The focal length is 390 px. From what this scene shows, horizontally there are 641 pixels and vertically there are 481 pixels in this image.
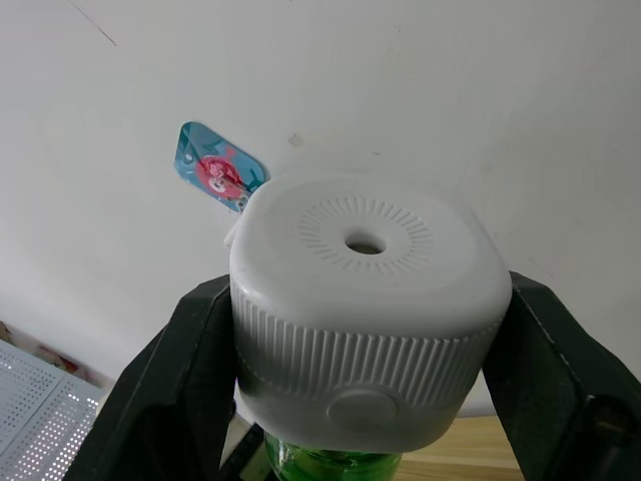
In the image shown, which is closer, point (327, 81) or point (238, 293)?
point (238, 293)

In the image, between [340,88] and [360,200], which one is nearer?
[360,200]

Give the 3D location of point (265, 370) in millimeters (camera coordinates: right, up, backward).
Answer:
(-11, -25, -74)

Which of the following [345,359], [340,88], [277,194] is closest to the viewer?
[345,359]

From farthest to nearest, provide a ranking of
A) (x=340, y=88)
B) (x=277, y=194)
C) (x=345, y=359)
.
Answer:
(x=340, y=88) → (x=277, y=194) → (x=345, y=359)

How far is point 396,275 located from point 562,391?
1.27 inches

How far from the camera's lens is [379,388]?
7.1cm

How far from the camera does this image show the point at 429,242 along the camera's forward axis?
0.274 ft

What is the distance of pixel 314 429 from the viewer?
0.08 m

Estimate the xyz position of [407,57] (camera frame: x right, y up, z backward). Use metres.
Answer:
(0.044, 0.092, -0.199)

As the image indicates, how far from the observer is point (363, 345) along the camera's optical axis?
0.07 m

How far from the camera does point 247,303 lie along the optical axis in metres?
0.07

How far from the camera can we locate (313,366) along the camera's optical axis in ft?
0.23

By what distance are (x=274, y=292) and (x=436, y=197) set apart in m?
0.05

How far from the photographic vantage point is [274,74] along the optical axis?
242 millimetres

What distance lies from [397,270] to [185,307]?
0.138 ft

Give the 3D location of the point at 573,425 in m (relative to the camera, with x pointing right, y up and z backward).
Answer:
(0.040, -0.030, -0.061)

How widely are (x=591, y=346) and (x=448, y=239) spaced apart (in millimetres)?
32

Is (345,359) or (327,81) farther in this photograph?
(327,81)

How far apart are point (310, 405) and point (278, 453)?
0.03 m

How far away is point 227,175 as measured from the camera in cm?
31.5

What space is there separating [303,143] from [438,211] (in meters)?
0.19

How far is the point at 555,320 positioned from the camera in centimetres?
7.0
